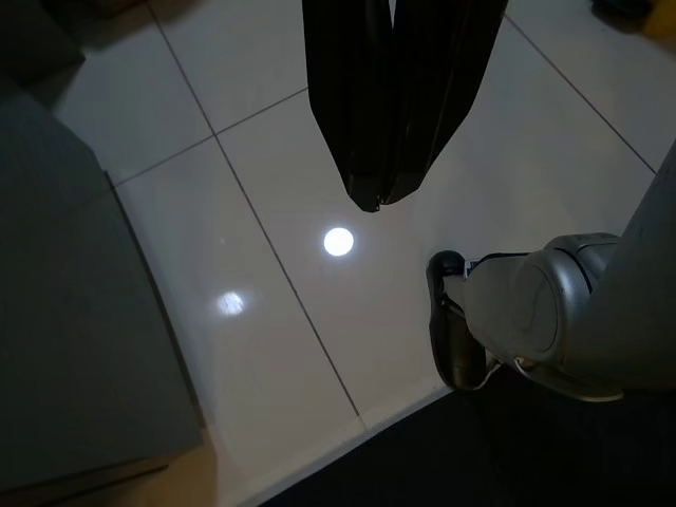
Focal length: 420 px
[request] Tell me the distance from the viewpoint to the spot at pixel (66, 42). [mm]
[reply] 795
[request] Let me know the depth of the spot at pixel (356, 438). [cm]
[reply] 60.3
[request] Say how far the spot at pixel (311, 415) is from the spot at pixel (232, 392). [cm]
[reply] 12.3
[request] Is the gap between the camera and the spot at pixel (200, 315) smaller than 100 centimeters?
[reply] yes
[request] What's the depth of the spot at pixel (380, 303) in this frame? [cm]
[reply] 64.4
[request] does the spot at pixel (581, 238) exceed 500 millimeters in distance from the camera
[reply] no
